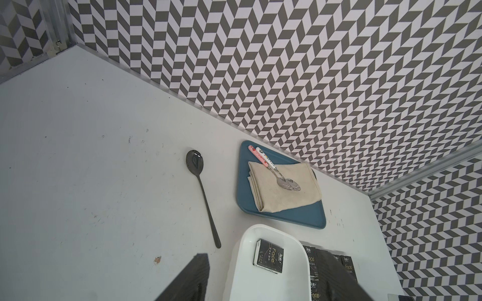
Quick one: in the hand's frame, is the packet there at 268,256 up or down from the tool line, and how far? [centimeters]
down: 25.1 centimeters

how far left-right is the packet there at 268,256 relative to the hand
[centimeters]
right: 3.6 centimeters

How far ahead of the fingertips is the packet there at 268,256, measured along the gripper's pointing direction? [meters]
0.170 meters

